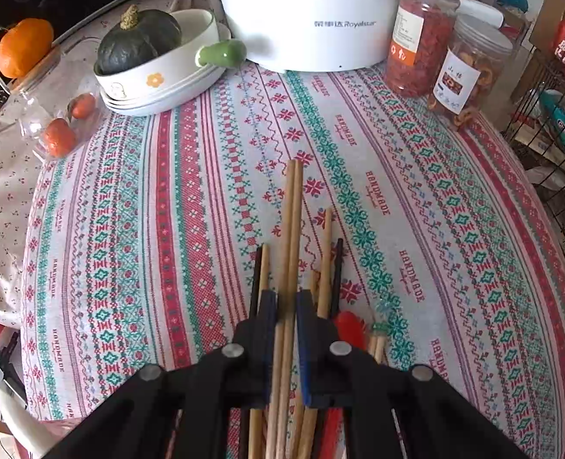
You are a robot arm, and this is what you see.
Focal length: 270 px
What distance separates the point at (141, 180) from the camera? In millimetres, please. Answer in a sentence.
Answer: Looking through the camera, the point at (141, 180) is about 222 millimeters away.
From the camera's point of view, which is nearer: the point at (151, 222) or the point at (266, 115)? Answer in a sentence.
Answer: Between the point at (151, 222) and the point at (266, 115), the lens is nearest to the point at (151, 222).
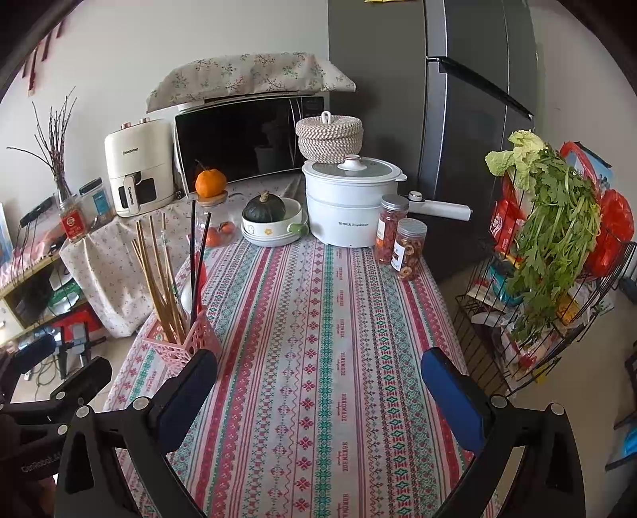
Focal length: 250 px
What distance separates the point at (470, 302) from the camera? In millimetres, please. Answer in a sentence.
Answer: Looking through the camera, the point at (470, 302) is about 527 millimeters away.
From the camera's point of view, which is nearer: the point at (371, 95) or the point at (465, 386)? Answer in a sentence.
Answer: Between the point at (371, 95) and the point at (465, 386), the lens is nearest to the point at (465, 386).
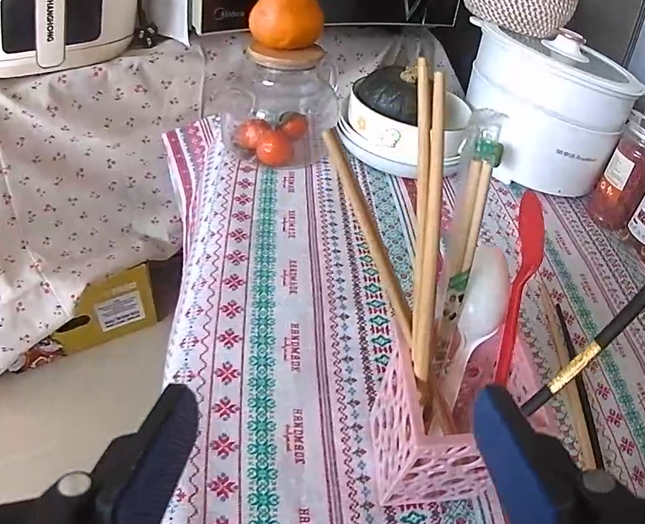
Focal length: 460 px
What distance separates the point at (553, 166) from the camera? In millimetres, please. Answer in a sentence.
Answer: Looking through the camera, the point at (553, 166) is about 495 millimeters away.
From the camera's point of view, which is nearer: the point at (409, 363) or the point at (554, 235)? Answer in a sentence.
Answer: Between the point at (409, 363) and the point at (554, 235), the lens is nearest to the point at (409, 363).
